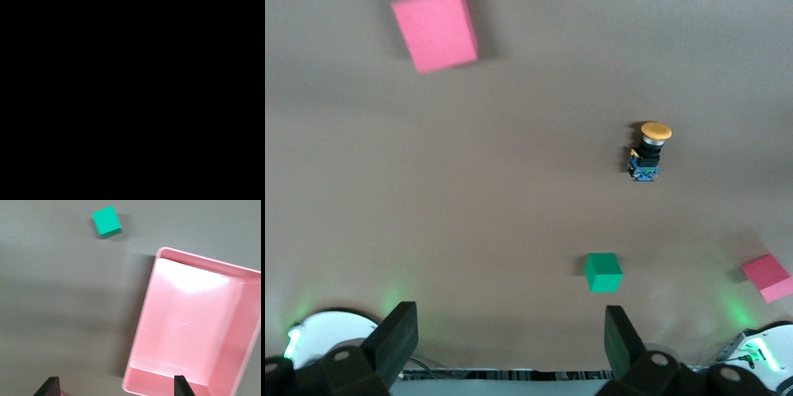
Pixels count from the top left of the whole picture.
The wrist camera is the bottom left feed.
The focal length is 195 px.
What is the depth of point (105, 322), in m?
0.510
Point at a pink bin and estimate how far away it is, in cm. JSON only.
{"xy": [169, 385], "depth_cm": 49.0}
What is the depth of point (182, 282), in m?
0.482
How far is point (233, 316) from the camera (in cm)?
49.0
